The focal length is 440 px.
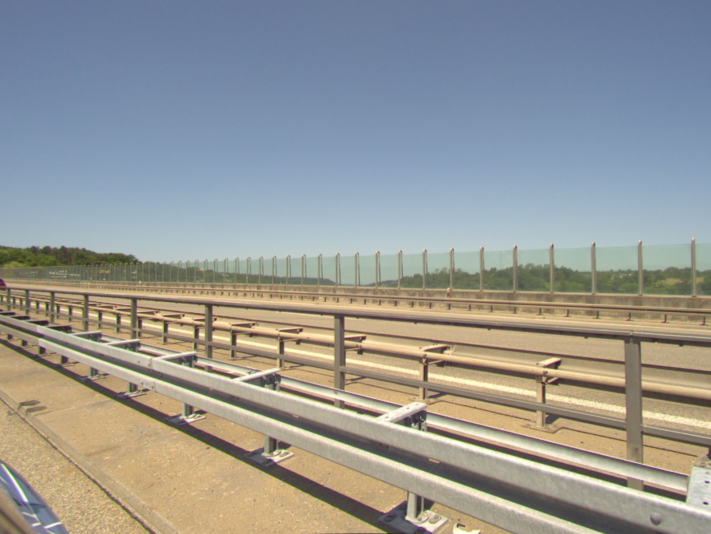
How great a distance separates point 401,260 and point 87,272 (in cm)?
6398

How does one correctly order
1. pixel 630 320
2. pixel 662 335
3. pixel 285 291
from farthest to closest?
pixel 285 291 → pixel 630 320 → pixel 662 335

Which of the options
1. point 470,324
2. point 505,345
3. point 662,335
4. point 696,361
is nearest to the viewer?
point 696,361

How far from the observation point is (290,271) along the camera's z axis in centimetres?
3753

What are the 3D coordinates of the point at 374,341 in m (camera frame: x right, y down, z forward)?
(0.51, 1.86, 11.39)

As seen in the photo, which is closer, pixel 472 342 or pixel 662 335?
pixel 472 342

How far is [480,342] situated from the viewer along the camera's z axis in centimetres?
1156

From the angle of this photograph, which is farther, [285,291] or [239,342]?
[285,291]

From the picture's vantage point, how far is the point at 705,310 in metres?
17.3

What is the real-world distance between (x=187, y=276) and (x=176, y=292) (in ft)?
6.97

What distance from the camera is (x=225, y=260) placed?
4442 cm

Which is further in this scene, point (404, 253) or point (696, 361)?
point (404, 253)

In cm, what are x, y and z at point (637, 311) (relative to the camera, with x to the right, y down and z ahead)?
(1227, 186, 1890)

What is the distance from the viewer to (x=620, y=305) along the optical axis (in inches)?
803

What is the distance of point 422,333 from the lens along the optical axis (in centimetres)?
1371

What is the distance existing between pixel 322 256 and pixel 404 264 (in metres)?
8.01

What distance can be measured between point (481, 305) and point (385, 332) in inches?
454

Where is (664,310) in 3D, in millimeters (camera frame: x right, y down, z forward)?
(12961, 1780, 18222)

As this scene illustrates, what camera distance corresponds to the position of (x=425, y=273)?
28.0 meters

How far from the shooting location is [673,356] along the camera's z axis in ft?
31.3

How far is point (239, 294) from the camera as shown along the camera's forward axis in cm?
4016

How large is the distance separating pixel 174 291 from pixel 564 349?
151 ft

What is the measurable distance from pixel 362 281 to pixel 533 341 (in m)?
20.6
